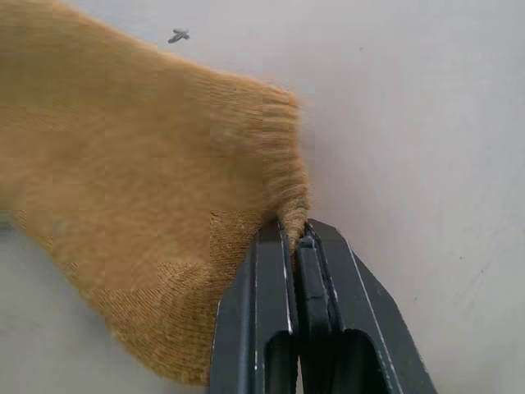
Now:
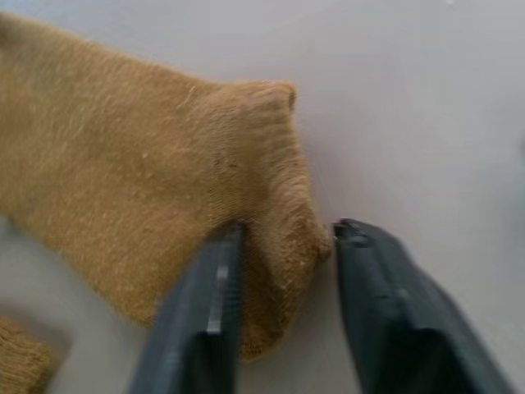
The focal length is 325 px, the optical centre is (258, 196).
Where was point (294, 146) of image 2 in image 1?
moved
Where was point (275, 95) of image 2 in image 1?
moved
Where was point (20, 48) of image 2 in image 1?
out of view
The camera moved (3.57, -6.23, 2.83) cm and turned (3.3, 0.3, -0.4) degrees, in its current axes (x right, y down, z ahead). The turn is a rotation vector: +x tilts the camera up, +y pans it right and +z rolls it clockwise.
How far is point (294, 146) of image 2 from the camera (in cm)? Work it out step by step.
In image 1: it moved, so can't triangulate
Depth ≈ 9.0 cm
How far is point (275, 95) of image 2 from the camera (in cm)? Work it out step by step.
In image 1: it moved, so can't triangulate
Depth ≈ 9.2 cm
